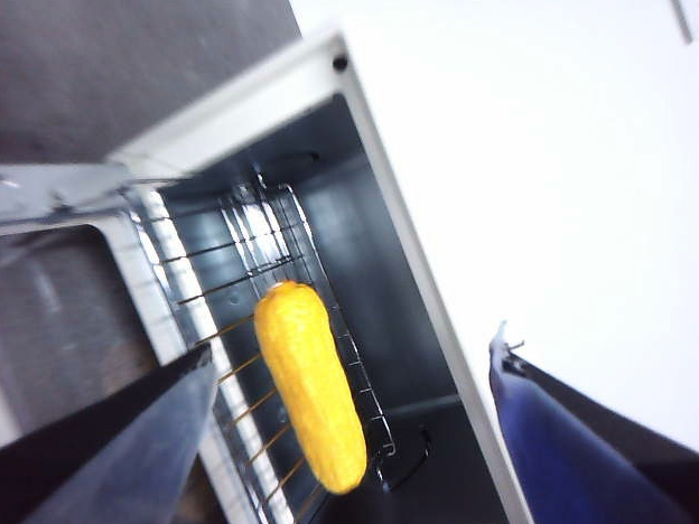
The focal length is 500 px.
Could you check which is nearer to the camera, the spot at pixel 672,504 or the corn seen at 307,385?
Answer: The spot at pixel 672,504
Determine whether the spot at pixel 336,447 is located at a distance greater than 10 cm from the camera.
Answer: Yes
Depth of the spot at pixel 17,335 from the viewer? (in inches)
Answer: 10.1 in
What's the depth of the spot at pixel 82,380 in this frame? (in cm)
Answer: 28.2 cm
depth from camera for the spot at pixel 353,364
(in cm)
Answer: 51.3 cm
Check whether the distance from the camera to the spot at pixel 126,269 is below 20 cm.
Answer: No
